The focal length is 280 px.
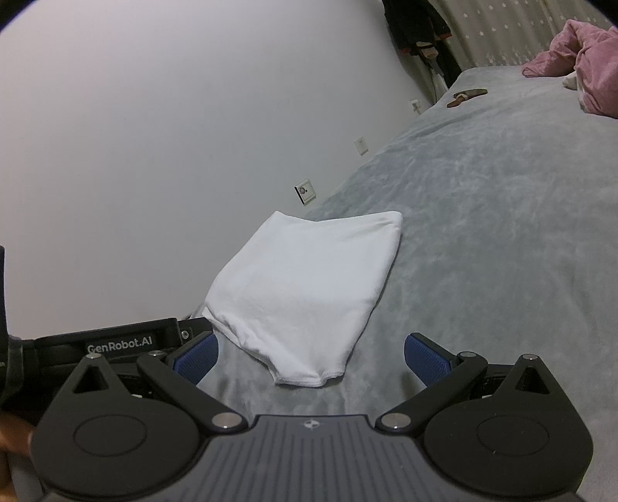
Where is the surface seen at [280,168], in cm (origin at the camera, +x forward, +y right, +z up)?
(117.9, -13.1, 41.5)

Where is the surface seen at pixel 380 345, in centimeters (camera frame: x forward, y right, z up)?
(19.3, 4.8, -5.6)

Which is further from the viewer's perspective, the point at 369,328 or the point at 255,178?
the point at 255,178

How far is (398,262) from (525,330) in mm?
137

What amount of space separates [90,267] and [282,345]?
0.864 metres

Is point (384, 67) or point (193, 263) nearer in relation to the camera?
point (193, 263)

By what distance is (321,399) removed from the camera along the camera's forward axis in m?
0.179

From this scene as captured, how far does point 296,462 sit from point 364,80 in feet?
6.344

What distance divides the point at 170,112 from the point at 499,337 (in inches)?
44.15

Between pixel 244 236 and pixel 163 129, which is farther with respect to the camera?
pixel 244 236

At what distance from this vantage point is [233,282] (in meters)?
0.301

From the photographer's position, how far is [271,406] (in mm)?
192

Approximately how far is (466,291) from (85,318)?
3.367 feet

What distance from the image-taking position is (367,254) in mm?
247

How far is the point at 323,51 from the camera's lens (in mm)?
1299

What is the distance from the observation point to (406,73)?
1.861 metres

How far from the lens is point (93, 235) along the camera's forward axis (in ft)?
2.409

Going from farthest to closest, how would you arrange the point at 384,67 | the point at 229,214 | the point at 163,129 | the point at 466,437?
the point at 384,67 → the point at 229,214 → the point at 163,129 → the point at 466,437

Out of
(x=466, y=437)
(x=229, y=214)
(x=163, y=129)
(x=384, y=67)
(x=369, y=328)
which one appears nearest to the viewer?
(x=466, y=437)

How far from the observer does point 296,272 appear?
272mm

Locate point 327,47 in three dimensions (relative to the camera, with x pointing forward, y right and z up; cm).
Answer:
(132.0, 9.4, 127.0)

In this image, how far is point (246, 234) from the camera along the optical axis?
110.1cm
